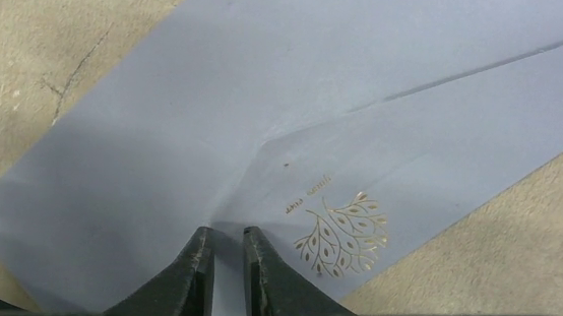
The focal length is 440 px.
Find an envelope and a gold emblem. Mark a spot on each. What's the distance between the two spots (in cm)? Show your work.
Envelope: at (367, 76), depth ≈ 13.8 cm
Gold emblem: at (347, 239), depth ≈ 14.9 cm
Difference across the image ≈ 5.2 cm
Depth difference = 14.9 − 13.8 = 1.1 cm
Straight-line distance = √(difference across the image² + depth difference²) = √(5.2² + 1.1²) = 5.3 cm
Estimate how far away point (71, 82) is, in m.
0.15
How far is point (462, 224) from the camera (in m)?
0.14
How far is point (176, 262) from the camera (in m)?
0.12
